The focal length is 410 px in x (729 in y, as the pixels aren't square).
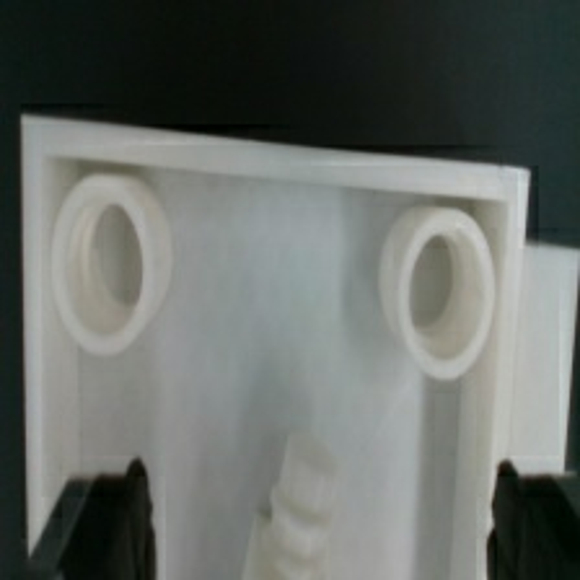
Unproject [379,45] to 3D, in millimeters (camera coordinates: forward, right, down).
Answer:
(159, 33, -52)

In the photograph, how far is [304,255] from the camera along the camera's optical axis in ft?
0.52

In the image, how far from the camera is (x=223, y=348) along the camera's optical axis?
16.1 cm

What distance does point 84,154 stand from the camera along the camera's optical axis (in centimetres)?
13.1

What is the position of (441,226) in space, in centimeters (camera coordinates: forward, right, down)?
(13.7, 4.9, -1.1)

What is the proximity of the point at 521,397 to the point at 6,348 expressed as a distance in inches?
7.57

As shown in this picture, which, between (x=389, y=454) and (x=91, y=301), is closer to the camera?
(x=91, y=301)

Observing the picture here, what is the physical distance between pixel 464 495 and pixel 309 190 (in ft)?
0.30

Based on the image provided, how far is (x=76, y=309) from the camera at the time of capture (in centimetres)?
13.4

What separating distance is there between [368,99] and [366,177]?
1.31 inches

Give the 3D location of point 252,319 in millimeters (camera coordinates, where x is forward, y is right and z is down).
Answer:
(161, -16, 8)

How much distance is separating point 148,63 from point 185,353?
0.208 ft

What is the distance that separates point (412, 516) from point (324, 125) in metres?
0.10

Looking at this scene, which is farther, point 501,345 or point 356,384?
point 356,384

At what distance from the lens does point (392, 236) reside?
6.13 inches

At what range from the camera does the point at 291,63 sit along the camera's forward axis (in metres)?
0.16

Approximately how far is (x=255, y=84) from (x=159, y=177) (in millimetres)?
41

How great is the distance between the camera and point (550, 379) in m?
0.14

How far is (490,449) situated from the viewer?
0.15 metres

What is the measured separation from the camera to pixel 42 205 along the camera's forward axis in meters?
0.13
